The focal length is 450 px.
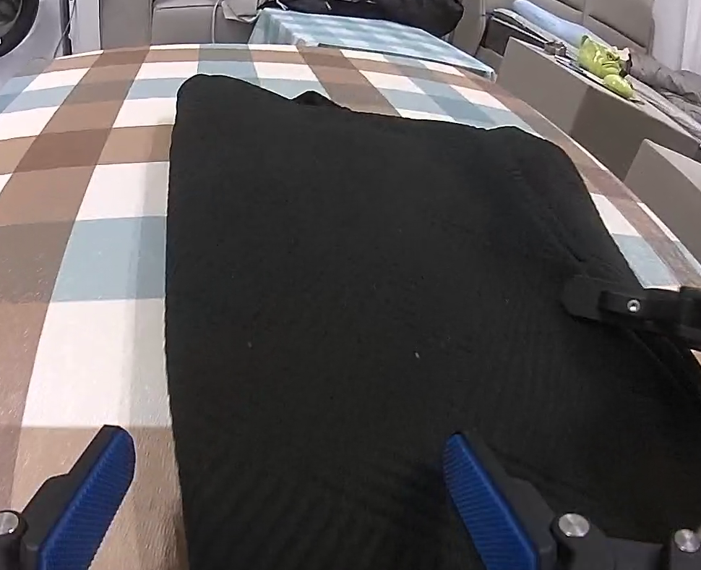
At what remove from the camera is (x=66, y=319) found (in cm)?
18.0

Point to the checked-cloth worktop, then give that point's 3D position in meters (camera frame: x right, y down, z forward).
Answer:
(26,262), at (-0.179, -0.015, 0.199)

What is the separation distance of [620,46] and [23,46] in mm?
4239

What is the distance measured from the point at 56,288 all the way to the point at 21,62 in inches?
90.20

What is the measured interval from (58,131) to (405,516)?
15.61 inches

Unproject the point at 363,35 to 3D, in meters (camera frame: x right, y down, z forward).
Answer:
(0.062, -0.744, 1.184)

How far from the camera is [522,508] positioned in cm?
8.2

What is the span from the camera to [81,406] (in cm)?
15.1

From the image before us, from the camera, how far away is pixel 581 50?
984 mm

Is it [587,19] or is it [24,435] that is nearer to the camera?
[24,435]

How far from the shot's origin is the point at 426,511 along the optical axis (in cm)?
12.8

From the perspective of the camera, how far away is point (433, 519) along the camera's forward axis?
0.13m

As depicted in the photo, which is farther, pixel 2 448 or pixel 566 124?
pixel 566 124

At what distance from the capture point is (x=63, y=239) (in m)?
0.22

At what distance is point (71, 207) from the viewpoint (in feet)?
0.79

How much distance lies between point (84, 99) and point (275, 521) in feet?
1.47

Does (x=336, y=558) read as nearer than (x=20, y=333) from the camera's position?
Yes

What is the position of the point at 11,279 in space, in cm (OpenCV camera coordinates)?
(-18.1, -0.6, 18.9)

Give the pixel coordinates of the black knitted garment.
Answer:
(373,306)
